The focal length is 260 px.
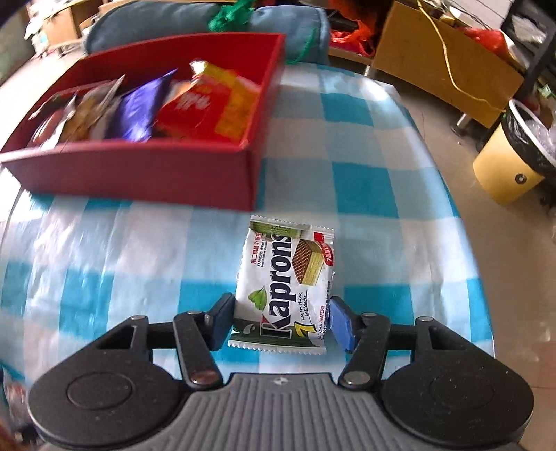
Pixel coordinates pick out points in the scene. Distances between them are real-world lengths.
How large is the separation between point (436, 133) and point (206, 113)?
831 millimetres

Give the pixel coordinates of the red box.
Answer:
(138, 180)

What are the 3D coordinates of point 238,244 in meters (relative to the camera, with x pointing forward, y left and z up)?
(0.180, 0.029, -0.002)

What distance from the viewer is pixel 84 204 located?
0.610ft

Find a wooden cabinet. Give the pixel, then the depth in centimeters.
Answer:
[417,55], 49.4 centimeters

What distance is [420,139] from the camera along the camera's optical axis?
23.0 centimetres

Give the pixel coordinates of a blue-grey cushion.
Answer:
[205, 18]

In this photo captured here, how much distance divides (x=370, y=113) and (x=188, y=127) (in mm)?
198

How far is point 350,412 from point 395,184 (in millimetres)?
209

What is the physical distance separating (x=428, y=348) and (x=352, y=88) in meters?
0.304

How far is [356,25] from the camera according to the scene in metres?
0.543

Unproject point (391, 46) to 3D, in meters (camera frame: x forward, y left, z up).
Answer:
(0.510, -0.304, 0.534)

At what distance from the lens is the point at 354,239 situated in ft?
0.617

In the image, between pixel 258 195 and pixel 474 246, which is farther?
pixel 474 246

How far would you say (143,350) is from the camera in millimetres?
64

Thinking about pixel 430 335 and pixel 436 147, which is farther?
pixel 436 147

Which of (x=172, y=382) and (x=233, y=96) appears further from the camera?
(x=233, y=96)

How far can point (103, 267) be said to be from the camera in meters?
0.166

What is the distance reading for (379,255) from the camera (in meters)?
0.184

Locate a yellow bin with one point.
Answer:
[514, 160]

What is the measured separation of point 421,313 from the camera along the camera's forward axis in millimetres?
168
